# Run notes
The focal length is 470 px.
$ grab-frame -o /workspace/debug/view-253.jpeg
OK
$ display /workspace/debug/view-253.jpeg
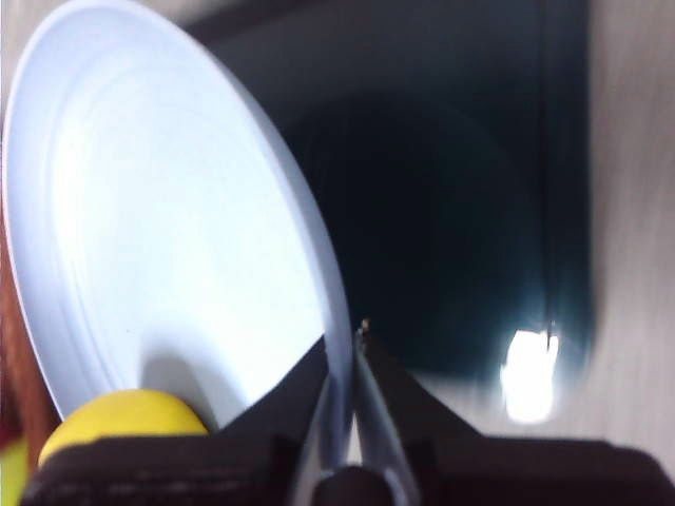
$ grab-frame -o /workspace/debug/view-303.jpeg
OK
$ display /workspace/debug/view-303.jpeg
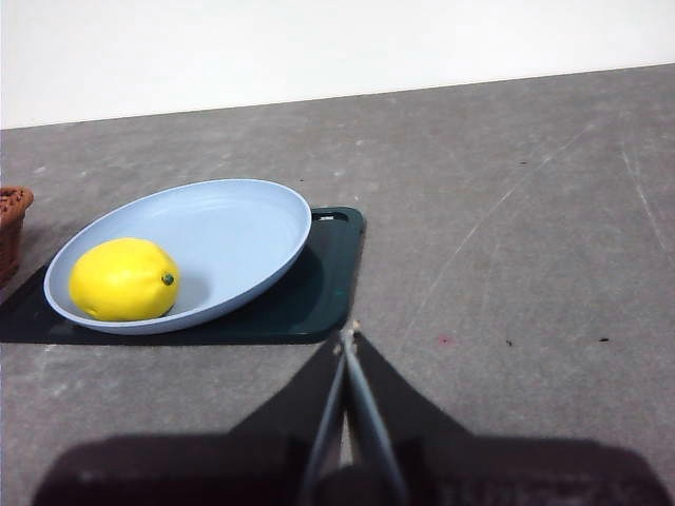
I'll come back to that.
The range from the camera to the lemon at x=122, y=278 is 295 mm.
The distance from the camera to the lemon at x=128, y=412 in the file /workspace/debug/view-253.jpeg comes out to 171 mm.
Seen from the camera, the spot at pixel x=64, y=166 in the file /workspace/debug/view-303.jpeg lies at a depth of 620 mm.
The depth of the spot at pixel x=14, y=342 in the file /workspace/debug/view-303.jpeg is 336 mm.
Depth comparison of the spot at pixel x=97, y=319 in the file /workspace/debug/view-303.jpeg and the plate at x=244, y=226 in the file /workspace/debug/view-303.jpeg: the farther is the plate at x=244, y=226 in the file /workspace/debug/view-303.jpeg.
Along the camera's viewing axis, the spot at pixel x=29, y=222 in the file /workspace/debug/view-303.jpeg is 494 mm out.
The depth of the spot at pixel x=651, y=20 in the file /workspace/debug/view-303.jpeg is 642 mm.
